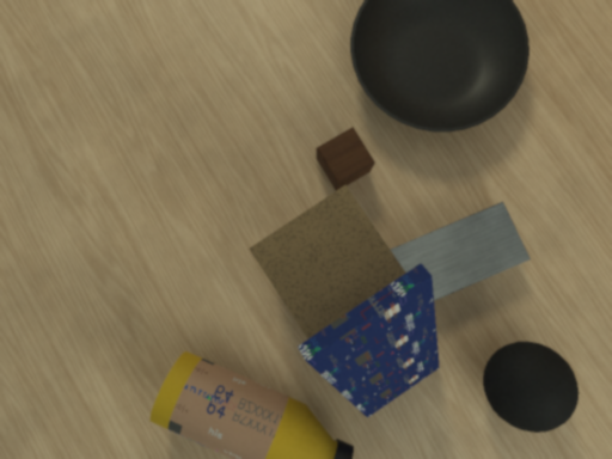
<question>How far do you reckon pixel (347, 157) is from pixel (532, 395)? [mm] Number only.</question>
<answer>223</answer>
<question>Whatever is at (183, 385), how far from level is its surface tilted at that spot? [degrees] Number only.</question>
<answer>25</answer>
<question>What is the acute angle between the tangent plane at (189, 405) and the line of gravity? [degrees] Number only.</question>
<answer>87</answer>
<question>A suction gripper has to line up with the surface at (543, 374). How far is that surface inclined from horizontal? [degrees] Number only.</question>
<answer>25</answer>
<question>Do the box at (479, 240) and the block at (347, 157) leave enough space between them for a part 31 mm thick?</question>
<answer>yes</answer>
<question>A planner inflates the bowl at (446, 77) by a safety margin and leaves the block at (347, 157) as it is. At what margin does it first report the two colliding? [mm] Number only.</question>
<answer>28</answer>
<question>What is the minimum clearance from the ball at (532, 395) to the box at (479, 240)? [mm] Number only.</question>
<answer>53</answer>
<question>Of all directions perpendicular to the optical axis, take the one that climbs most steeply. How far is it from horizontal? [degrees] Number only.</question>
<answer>7</answer>
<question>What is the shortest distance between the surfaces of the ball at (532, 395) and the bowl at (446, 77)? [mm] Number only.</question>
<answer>176</answer>
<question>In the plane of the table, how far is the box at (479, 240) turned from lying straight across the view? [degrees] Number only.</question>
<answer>23</answer>
